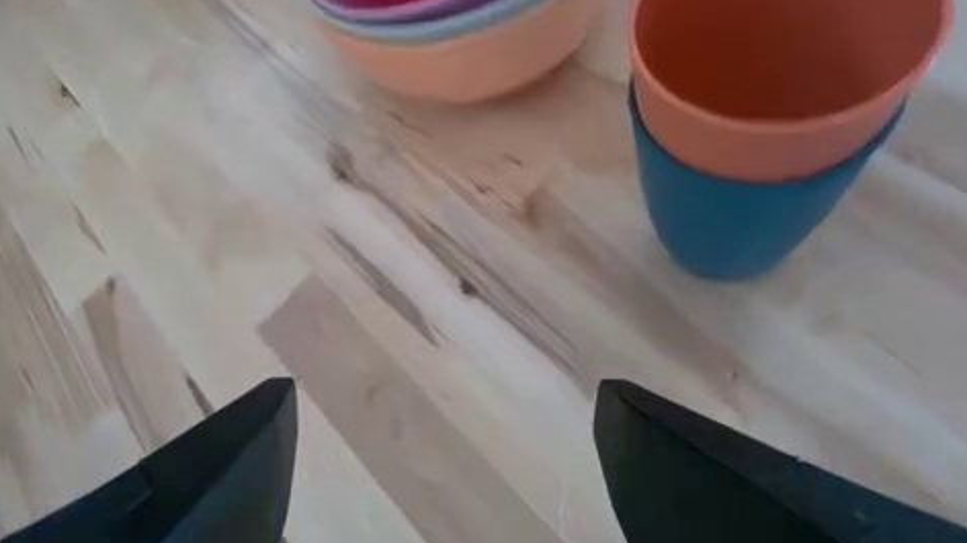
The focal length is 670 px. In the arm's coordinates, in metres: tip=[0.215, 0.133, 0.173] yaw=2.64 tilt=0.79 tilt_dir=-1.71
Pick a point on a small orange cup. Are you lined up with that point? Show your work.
Small orange cup: at (781, 35)
Going straight down, the gripper lands at: (571, 501)
Error right in the picture ≈ 0.094 m
Error up in the picture ≈ 0.145 m
Picture right, in the arm's axes = (cos(yaw), sin(yaw)) = (cos(2.64), sin(2.64)) = (-0.877, 0.481)
Picture up, in the arm's axes = (-sin(yaw), cos(yaw)) = (-0.481, -0.877)
Move = error right * picture right + error up * picture up = 0.094 * (-0.877, 0.481) + 0.145 * (-0.481, -0.877) = (-0.152, -0.082) m
New position = tip + move = (0.215, 0.133) + (-0.152, -0.082) = (0.063, 0.051) m
Length of the move = sqrt((-0.152)^2 + (-0.082)^2) = 0.173 m
Lined up (within 0.02 m)? 0.173 >= 0.02, so no
